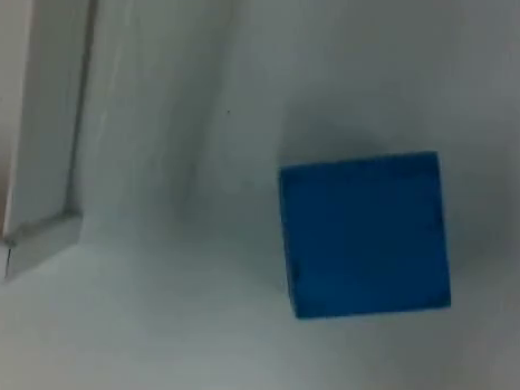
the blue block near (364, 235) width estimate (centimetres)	4.9
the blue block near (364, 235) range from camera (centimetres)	21.2
